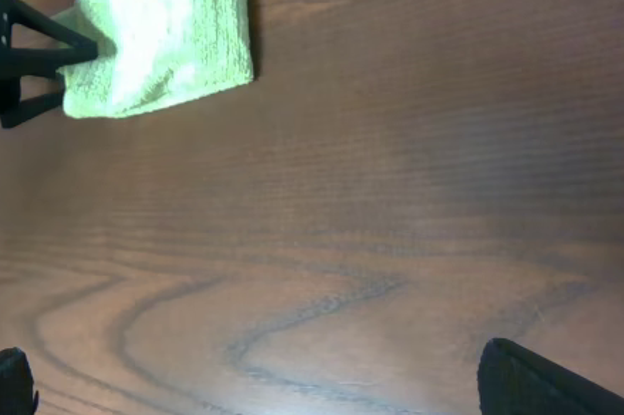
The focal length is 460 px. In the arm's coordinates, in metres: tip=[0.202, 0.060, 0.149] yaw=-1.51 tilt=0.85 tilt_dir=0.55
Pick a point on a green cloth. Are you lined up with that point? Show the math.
Green cloth: at (158, 9)
Going straight down, the gripper lands at: (399, 364)
Error right in the image ≈ -0.138 m
Error up in the image ≈ 0.240 m
Image right, in the arm's axes = (cos(yaw), sin(yaw)) = (cos(-1.51), sin(-1.51)) = (0.061, -0.998)
Image up, in the arm's axes = (-sin(yaw), cos(yaw)) = (0.998, 0.061)
Move = error right * image right + error up * image up = -0.138 * (0.061, -0.998) + 0.240 * (0.998, 0.061) = (0.231, 0.152) m
Target = tip + move = (0.202, 0.060) + (0.231, 0.152) = (0.433, 0.212) m
Distance to move = sqrt(0.231^2 + 0.152^2) = 0.277 m
Lined up (within 0.02 m)? 0.277 >= 0.02, so no
